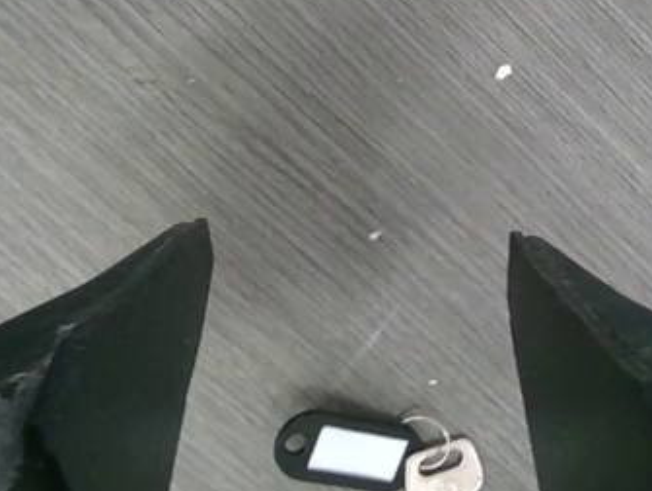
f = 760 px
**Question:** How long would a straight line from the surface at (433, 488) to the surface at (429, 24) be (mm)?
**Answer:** 141 mm

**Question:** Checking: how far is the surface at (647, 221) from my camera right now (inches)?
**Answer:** 9.2 in

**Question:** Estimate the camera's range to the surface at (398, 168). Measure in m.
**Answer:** 0.225 m

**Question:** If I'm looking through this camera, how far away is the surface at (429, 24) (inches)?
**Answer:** 8.6 in

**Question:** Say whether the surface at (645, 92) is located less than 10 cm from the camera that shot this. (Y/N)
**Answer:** N

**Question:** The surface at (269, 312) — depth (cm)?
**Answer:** 23.1 cm

